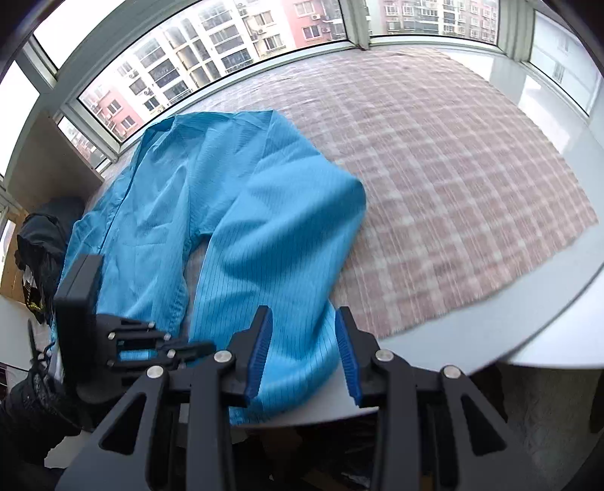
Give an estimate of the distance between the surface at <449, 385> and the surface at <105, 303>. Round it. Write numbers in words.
Forty-seven centimetres.
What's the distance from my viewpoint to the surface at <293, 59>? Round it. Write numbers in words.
Forty-six centimetres.
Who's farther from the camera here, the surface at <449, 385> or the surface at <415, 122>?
The surface at <415, 122>.
